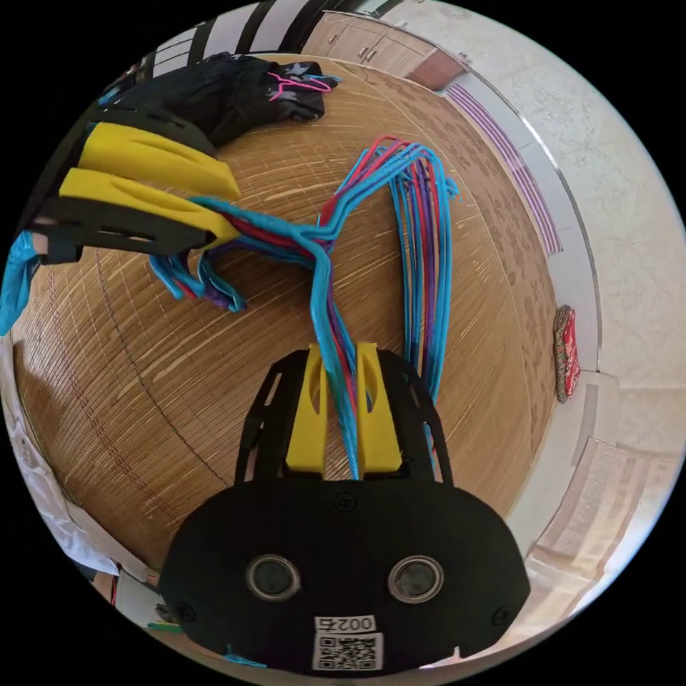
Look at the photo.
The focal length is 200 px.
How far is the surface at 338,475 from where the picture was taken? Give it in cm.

About 26.3 centimeters.

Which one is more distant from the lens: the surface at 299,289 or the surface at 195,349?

The surface at 299,289.

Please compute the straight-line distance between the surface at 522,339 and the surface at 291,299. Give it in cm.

About 80.8 centimeters.

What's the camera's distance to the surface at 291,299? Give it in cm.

About 23.7 centimeters.

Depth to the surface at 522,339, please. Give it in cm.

About 58.3 centimeters.

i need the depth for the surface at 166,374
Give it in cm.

About 17.2 centimeters.

